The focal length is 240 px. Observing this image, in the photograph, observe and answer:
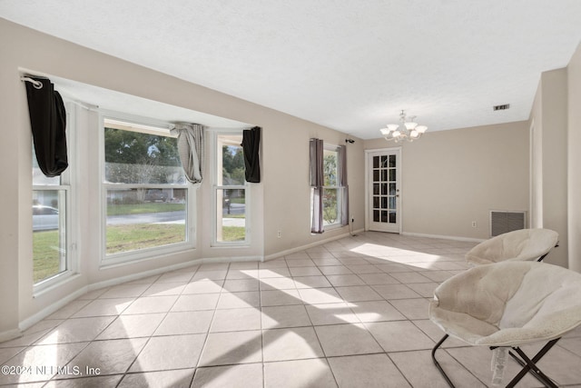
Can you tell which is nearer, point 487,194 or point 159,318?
point 159,318

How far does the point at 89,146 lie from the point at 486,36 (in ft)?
13.9

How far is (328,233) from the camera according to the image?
5.43 meters

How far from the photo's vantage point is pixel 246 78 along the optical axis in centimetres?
296

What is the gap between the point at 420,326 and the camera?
2092 millimetres

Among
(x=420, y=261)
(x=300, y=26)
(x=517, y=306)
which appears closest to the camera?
(x=517, y=306)

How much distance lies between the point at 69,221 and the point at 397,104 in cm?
465

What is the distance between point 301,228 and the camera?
4730mm

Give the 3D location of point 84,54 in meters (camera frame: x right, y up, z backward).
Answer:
(-1.98, 1.34, -2.33)

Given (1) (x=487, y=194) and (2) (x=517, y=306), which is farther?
(1) (x=487, y=194)

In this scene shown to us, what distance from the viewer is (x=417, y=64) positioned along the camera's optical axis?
2615 millimetres

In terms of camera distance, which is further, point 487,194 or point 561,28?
point 487,194

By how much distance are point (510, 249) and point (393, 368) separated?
1.86m

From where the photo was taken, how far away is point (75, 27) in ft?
6.73

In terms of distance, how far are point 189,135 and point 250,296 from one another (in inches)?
96.5

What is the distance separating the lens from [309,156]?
488cm

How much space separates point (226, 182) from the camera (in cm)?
406

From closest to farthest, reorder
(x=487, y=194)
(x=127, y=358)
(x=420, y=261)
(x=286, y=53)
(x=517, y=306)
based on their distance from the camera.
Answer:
(x=517, y=306) < (x=127, y=358) < (x=286, y=53) < (x=420, y=261) < (x=487, y=194)

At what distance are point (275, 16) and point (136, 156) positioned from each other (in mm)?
2583

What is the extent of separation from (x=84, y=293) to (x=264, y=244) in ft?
7.58

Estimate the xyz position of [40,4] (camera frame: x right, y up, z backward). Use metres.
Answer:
(-1.86, 1.41, -1.80)

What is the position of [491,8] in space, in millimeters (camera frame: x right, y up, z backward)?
(1503, 1384, -1808)

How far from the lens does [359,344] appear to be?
184cm
